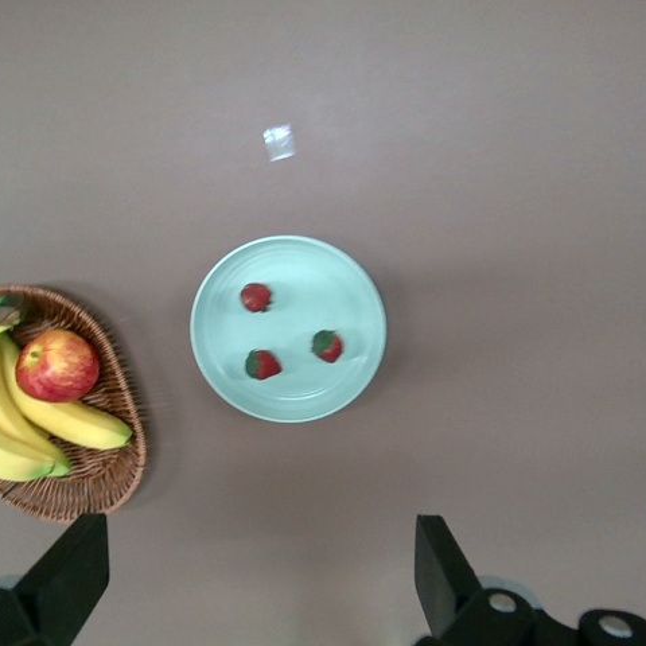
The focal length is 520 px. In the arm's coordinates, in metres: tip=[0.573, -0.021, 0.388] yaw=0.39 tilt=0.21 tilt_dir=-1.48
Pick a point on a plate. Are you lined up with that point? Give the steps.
Plate: pixel (323, 290)
Going straight down, the gripper lands at: (309, 282)
Error right in the picture ≈ 0.014 m
Error up in the picture ≈ -0.008 m
Picture right, in the arm's axes = (cos(yaw), sin(yaw)) = (cos(0.39), sin(0.39)) = (0.925, 0.380)
Picture up, in the arm's axes = (-sin(yaw), cos(yaw)) = (-0.380, 0.925)
Move = error right · picture right + error up · picture up = 0.014 · (0.925, 0.380) + (-0.008) · (-0.380, 0.925) = (0.016, -0.002) m
New position = tip + move = (0.573, -0.021) + (0.016, -0.002) = (0.589, -0.023) m
Distance to move = √(0.016² + (-0.002)²) = 0.016 m
Lined up (within 0.02 m)? 0.016 < 0.02, so yes
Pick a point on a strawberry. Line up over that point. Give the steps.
Strawberry: pixel (260, 366)
Going straight down, the gripper lands at: (309, 282)
Error right in the picture ≈ -0.050 m
Error up in the picture ≈ -0.082 m
Picture right, in the arm's axes = (cos(yaw), sin(yaw)) = (cos(0.39), sin(0.39)) = (0.925, 0.380)
Picture up, in the arm's axes = (-sin(yaw), cos(yaw)) = (-0.380, 0.925)
Move = error right · picture right + error up · picture up = -0.050 · (0.925, 0.380) + (-0.082) · (-0.380, 0.925) = (-0.015, -0.095) m
New position = tip + move = (0.573, -0.021) + (-0.015, -0.095) = (0.558, -0.116) m
Distance to move = √((-0.015)² + (-0.095)²) = 0.096 m
Lined up already (within 0.02 m)? 0.096 ≥ 0.02, so no
